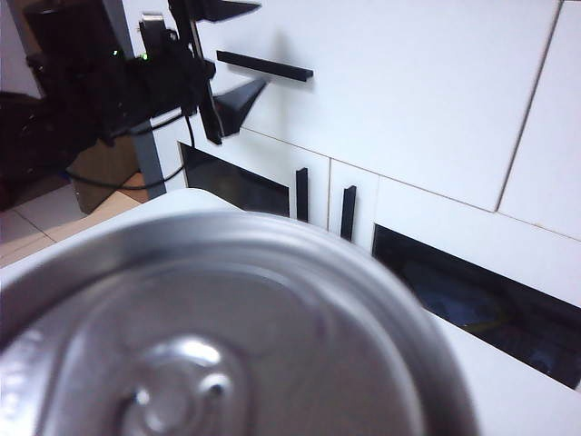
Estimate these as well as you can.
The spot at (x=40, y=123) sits 30.8 cm from the camera.
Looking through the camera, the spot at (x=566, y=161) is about 35.1 cm away.
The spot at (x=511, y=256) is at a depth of 42.4 cm.
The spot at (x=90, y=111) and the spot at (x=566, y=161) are 39.6 cm apart.
